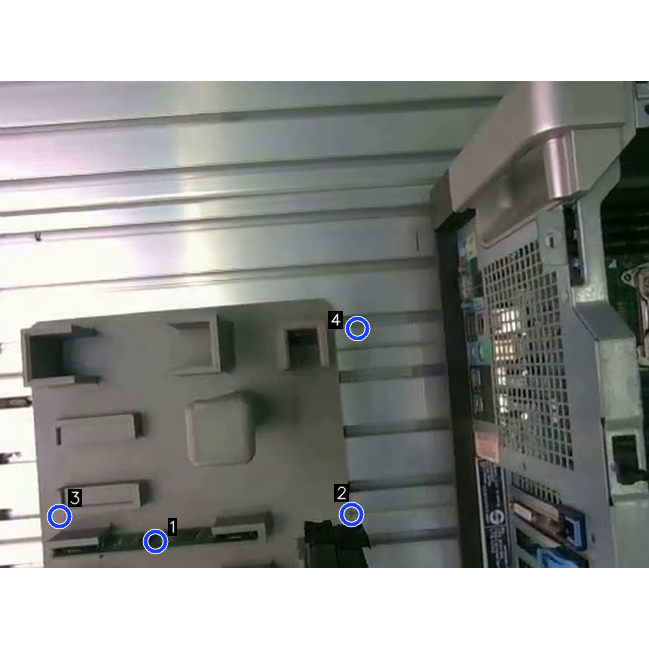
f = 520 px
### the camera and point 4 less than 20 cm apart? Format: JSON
{"value": false}

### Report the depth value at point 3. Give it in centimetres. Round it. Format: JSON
{"value_cm": 34}

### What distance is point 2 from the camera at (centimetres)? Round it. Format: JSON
{"value_cm": 36}

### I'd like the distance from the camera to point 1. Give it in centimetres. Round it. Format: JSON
{"value_cm": 34}

